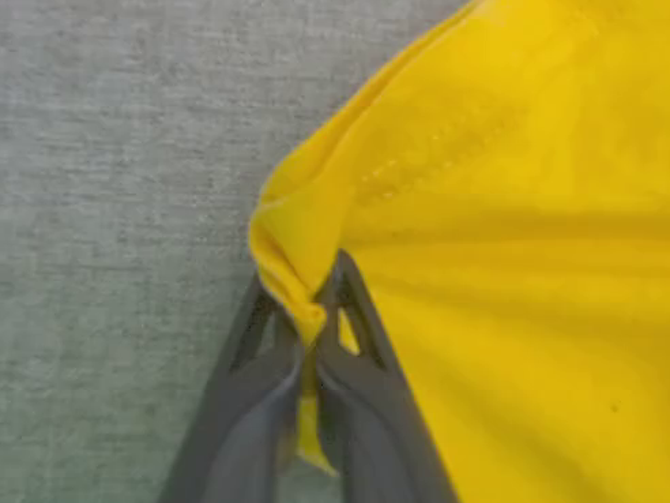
1. Please verify whether the lens is less than 300 millimeters from the spot at pixel [436, 252].
yes
2. Calculate the distance from the spot at pixel [580, 250] to the spot at pixel [436, 252]. No need to be exact.
approx. 30 millimeters
3. Say how far the spot at pixel [621, 434] is from the spot at pixel [661, 371]. No need to be exact.
approx. 15 millimeters
4. depth from camera for the spot at pixel [621, 434]
No need to be exact.
approx. 130 millimeters
5. which one closer to camera, the spot at pixel [285, 258] or the spot at pixel [591, 36]?
the spot at pixel [285, 258]
6. I'd like to know the distance between the spot at pixel [285, 258] and the spot at pixel [56, 32]. No need to be exact.
approx. 60 millimeters
7. Camera distance of the spot at pixel [661, 371]? No need to be exact.
approx. 135 millimeters
